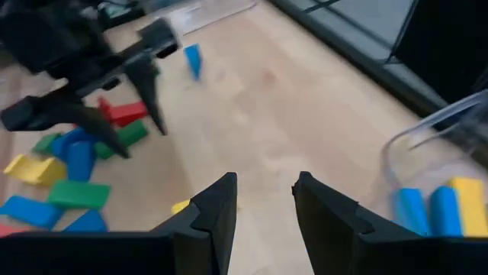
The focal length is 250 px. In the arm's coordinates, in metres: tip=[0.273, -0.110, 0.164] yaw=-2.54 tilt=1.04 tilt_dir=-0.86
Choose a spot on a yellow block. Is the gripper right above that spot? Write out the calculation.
Yellow block: pixel (38, 172)
Going straight down, the gripper lands at: (286, 264)
Offset right in the picture ≈ -0.302 m
Offset up in the picture ≈ 0.106 m
Picture right, in the arm's axes = (cos(yaw), sin(yaw)) = (cos(-2.54), sin(-2.54)) = (-0.824, -0.566)
Picture up, in the arm's axes = (-sin(yaw), cos(yaw)) = (0.566, -0.824)
Move = offset right × picture right + offset up × picture up = -0.302 × (-0.824, -0.566) + 0.106 × (0.566, -0.824) = (0.309, 0.084) m
Goal = tip + move = (0.273, -0.110) + (0.309, 0.084) = (0.582, -0.026) m
Distance to move = √(0.309² + 0.084²) = 0.320 m
Lined up (within 0.02 m)? 0.320 ≥ 0.02, so no
